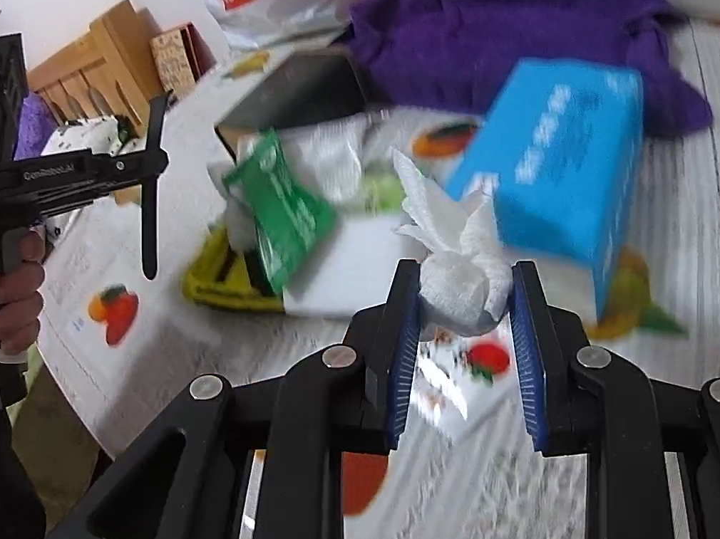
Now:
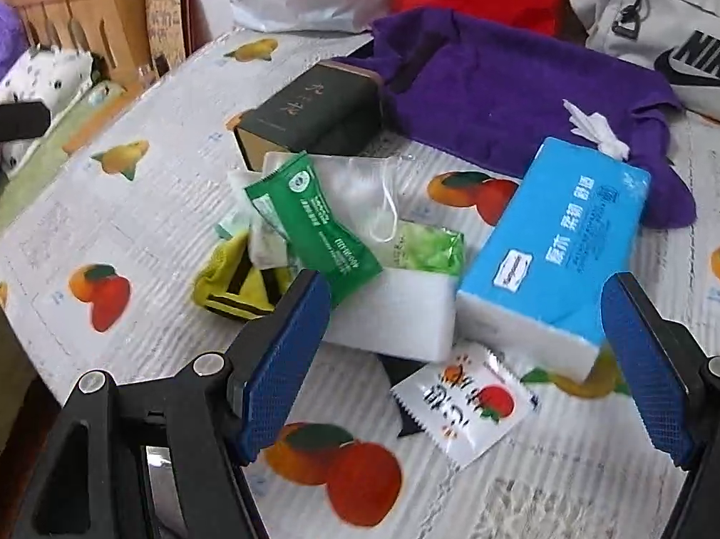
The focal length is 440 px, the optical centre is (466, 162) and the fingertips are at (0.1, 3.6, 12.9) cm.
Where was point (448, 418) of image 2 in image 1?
[433, 385]
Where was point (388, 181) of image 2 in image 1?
[354, 139]
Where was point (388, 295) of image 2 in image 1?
[344, 248]
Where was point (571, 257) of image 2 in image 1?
[545, 171]
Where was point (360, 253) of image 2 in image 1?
[318, 212]
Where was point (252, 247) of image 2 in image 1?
[230, 233]
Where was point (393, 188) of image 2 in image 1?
[361, 146]
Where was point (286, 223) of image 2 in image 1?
[254, 201]
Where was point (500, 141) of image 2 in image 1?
[481, 83]
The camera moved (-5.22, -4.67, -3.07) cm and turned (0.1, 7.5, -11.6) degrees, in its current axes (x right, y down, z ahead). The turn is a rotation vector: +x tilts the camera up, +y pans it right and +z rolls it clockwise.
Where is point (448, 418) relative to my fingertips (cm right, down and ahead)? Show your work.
In image 1: (433, 385)
Lens distortion: large, but it has little effect on this depth
With the camera's turn undone = (433, 385) rotated by (-0.1, -7.5, 11.6) degrees = (329, 374)
Disparity in x = 329 - 448 = -119 px
Pixels from centre = 329 - 466 = -137 px
Depth = (focal length × move right - pixels from centre × move ahead) / disparity = (440 × (-5.22) - (-137) × (-3.07)) / (-119) = (-2296.8 - 420.59) / (-119) = -2717.39 / (-119) = 22.8 cm
Right of the camera ≈ -1.1 cm
Down from the camera ≈ 15.2 cm
Offset = (right, down, depth) - fingertips = (-1.1, 15.2, 22.8) - (0.1, 3.6, 12.9) = (-1.2, 11.6, 9.9) cm
Would the fingertips close on that exact spot? no
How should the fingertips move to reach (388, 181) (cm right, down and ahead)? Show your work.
In image 1: (354, 139)
Lens distortion: small
With the camera's turn undone = (354, 139) rotated by (-0.1, -7.5, 11.6) degrees = (298, 110)
Disparity in x = 298 - 388 = -90 px
Pixels from centre = 298 - 466 = -168 px
Depth = (focal length × move right - pixels from centre × move ahead) / disparity = (440 × (-5.22) - (-168) × (-3.07)) / (-90) = (-2296.8 - 515.76) / (-90) = -2812.56 / (-90) = 31.3 cm
Right of the camera = (x - centre x) × depth / focal length = (388 - 466) × 31.3 / 440 = -5.5 cm
Down from the camera = (y - centre y) × depth / focal length = (181 - 162) × 31.3 / 440 = 1.4 cm
Offset = (right, down, depth) - fingertips = (-5.5, 1.4, 31.3) - (0.1, 3.6, 12.9) = (-5.6, -2.2, 18.4) cm
Would the fingertips close on that exact spot? no
